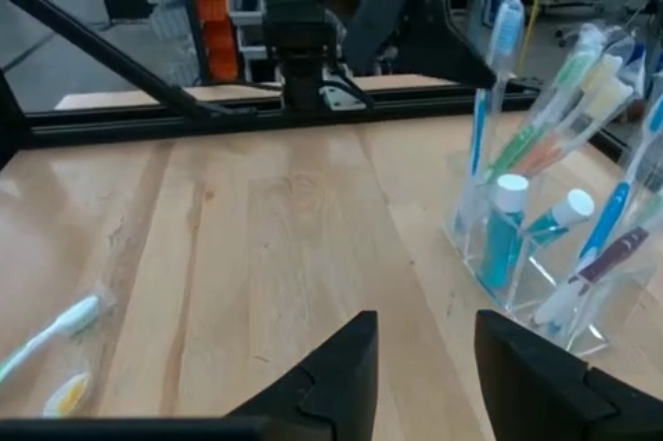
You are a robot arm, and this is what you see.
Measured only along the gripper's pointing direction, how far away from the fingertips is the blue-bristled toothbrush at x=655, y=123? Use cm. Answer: roughly 19.1 centimetres
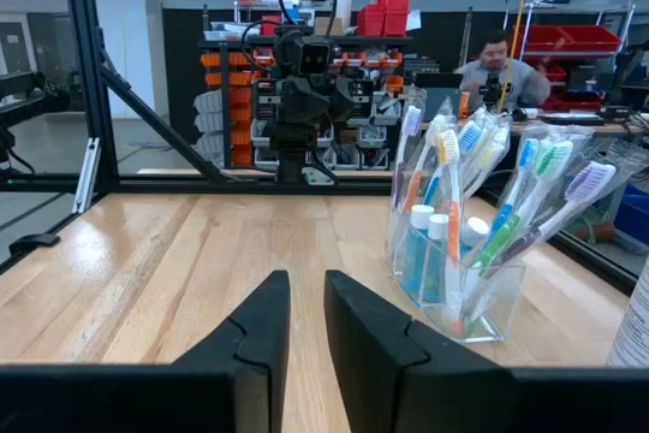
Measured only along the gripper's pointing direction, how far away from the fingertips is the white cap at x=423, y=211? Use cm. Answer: roughly 28.0 centimetres
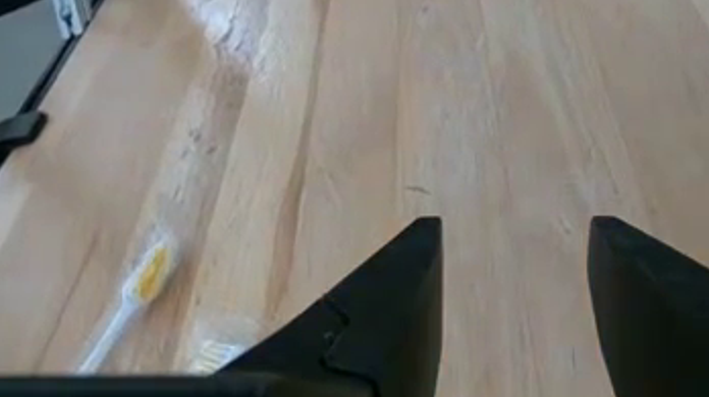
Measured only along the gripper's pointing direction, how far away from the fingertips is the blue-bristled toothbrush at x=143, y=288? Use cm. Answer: roughly 14.0 centimetres
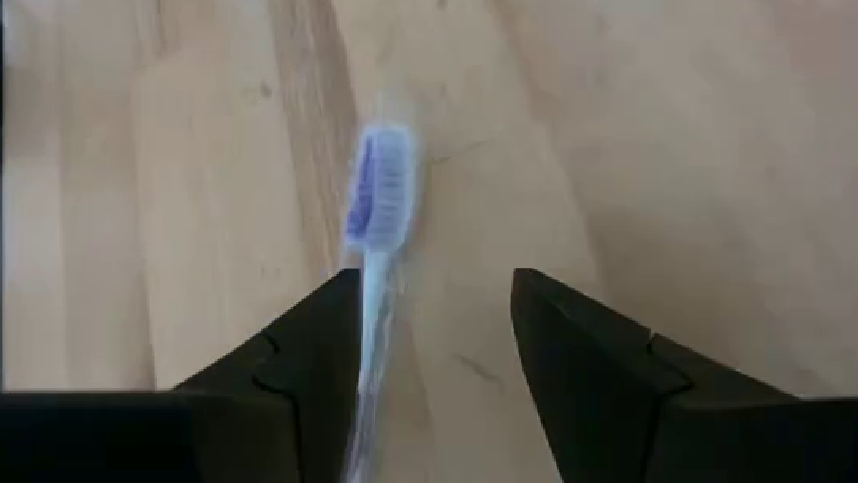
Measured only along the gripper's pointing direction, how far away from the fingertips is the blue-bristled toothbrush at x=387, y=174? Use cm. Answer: roughly 2.7 centimetres
